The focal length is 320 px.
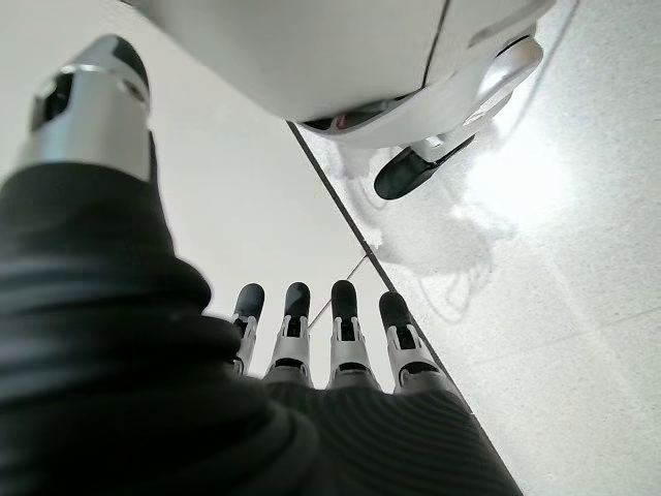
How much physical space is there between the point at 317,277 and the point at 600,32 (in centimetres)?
50.2

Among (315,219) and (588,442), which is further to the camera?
(588,442)

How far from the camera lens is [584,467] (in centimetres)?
56.7

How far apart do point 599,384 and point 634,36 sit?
513 millimetres

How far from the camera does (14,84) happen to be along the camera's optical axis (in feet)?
0.663

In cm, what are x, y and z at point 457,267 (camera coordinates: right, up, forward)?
(25.7, -6.6, 56.9)

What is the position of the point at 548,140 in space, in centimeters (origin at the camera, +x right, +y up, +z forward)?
(35.3, 13.1, 49.0)

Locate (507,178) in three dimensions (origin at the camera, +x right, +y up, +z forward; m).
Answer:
(0.310, 0.079, 0.517)

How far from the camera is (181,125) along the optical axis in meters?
0.319

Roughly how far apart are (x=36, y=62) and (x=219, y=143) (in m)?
0.160

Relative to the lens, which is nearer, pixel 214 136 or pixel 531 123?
pixel 214 136

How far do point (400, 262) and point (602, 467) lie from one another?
470 millimetres

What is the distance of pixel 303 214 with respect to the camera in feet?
1.405

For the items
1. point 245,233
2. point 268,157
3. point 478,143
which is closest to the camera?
point 245,233

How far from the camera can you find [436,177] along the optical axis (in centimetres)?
55.3

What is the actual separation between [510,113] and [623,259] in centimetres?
27.0

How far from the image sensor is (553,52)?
1.538ft

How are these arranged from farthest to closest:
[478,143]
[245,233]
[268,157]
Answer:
1. [478,143]
2. [268,157]
3. [245,233]

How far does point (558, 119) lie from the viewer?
0.481 metres

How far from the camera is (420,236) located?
1.901ft

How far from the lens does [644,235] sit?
474 mm

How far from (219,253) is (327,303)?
5.99 inches

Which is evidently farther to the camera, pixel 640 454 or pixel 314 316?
pixel 640 454
